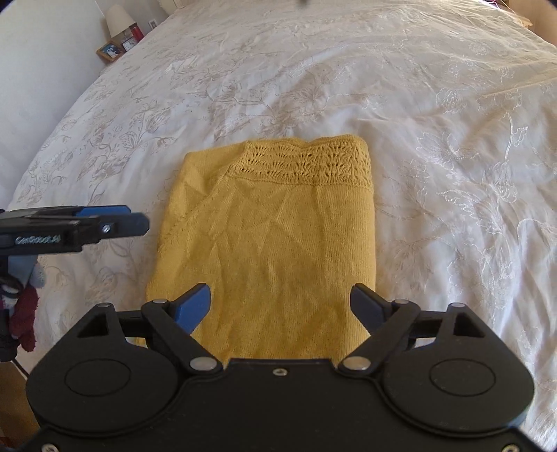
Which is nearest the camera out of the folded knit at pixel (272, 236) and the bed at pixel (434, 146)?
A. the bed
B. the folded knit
B
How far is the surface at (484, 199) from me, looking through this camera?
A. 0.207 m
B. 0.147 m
A
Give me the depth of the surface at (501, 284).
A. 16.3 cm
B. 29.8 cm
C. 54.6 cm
A
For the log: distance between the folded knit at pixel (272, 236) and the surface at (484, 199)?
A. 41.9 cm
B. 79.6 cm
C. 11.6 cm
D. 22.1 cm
D
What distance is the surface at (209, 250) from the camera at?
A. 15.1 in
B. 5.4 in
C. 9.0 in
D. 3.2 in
C
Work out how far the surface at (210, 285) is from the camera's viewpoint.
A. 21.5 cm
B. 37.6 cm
A
